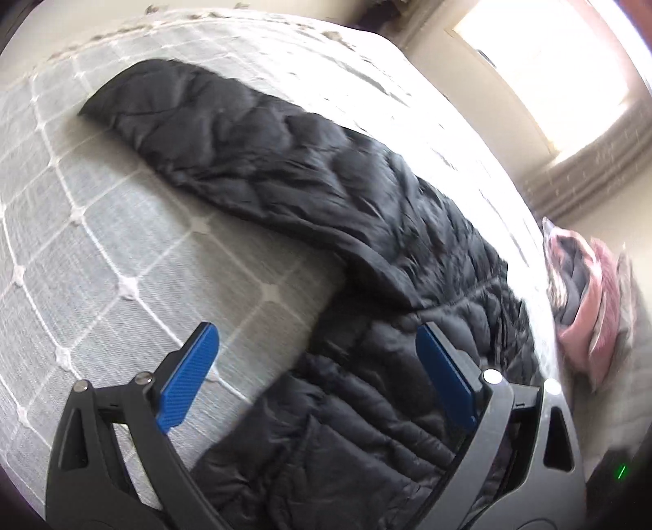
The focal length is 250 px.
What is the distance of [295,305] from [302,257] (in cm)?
4.0

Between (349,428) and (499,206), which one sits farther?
(499,206)

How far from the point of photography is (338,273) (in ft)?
0.69

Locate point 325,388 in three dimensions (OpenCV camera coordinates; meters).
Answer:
(0.005, 0.082, 0.147)

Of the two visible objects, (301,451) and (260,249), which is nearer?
(301,451)

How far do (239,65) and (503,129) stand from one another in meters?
2.38

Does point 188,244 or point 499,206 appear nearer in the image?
point 188,244

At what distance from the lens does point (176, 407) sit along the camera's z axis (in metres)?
0.06

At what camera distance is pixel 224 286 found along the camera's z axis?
0.527 ft

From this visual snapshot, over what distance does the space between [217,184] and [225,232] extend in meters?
0.04

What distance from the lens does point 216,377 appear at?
0.14 metres

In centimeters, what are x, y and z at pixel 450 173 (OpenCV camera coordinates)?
(24.6, -16.2, 39.5)

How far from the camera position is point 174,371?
6.9 cm

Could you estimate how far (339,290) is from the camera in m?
0.20

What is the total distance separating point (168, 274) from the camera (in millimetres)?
143

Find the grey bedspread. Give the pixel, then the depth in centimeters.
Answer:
[102,244], 12.3 centimeters

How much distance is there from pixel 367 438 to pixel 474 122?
2487 millimetres

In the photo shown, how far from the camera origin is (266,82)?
268mm
